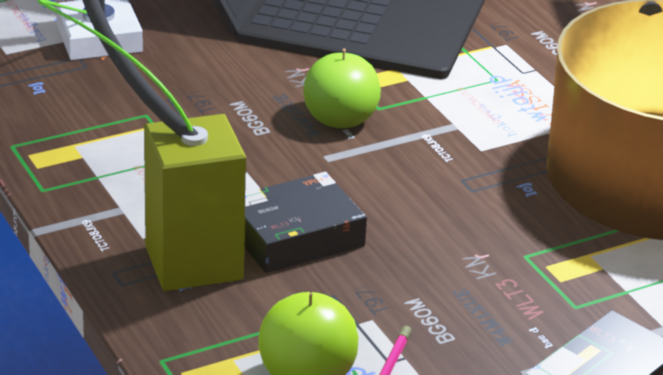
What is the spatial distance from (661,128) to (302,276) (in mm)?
302

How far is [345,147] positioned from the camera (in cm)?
169.8

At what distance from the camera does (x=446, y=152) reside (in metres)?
1.70

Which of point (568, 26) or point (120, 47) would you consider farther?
point (568, 26)

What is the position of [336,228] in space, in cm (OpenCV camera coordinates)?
(0.4, 3.2, 155.4)

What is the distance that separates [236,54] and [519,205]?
0.33 metres

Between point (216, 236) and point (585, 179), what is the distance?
316 millimetres

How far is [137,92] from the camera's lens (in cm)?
148.1

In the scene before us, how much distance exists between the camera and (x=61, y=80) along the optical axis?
5.801 feet

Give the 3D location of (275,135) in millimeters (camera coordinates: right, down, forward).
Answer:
(-48, -45, 1709)

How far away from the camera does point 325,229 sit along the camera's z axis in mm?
1549

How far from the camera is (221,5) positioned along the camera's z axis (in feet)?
5.97

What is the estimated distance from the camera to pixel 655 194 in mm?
1580

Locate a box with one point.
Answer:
[301,222]

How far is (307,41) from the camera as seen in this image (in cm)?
182.1

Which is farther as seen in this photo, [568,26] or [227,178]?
[568,26]

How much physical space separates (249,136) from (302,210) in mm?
161

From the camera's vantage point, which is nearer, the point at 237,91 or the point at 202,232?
the point at 202,232
